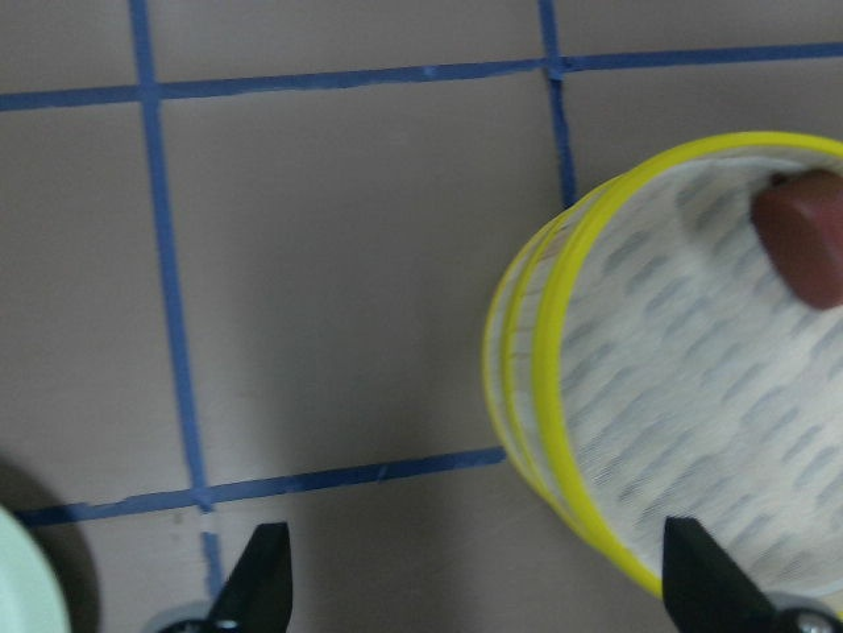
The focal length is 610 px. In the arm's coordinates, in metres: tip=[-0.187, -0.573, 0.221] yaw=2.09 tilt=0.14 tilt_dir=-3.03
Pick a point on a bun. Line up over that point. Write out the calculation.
Bun: at (806, 239)
Spot straight below the gripper: (427, 415)
Offset right in the picture ≈ 0.205 m
Offset up in the picture ≈ 0.101 m
Picture right, in the arm's axes = (cos(yaw), sin(yaw)) = (cos(2.09), sin(2.09)) = (-0.496, 0.868)
Picture up, in the arm's axes = (-sin(yaw), cos(yaw)) = (-0.868, -0.496)
Move = offset right × picture right + offset up × picture up = 0.205 × (-0.496, 0.868) + 0.101 × (-0.868, -0.496) = (-0.189, 0.128) m
New position = tip + move = (-0.187, -0.573) + (-0.189, 0.128) = (-0.376, -0.445) m
Length of the move = √((-0.189)² + 0.128²) = 0.228 m
Lined up before moving (within 0.02 m)? 0.228 ≥ 0.02, so no
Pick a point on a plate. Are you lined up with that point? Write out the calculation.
Plate: at (25, 580)
Spot straight below the gripper: (427, 415)
Offset right in the picture ≈ -0.236 m
Offset up in the picture ≈ -0.086 m
Picture right, in the arm's axes = (cos(yaw), sin(yaw)) = (cos(2.09), sin(2.09)) = (-0.496, 0.868)
Picture up, in the arm's axes = (-sin(yaw), cos(yaw)) = (-0.868, -0.496)
Move = offset right × picture right + offset up × picture up = -0.236 × (-0.496, 0.868) + (-0.086) × (-0.868, -0.496) = (0.192, -0.162) m
New position = tip + move = (-0.187, -0.573) + (0.192, -0.162) = (0.005, -0.735) m
Length of the move = √(0.192² + (-0.162)²) = 0.251 m
Lined up (within 0.02 m)? 0.251 ≥ 0.02, so no
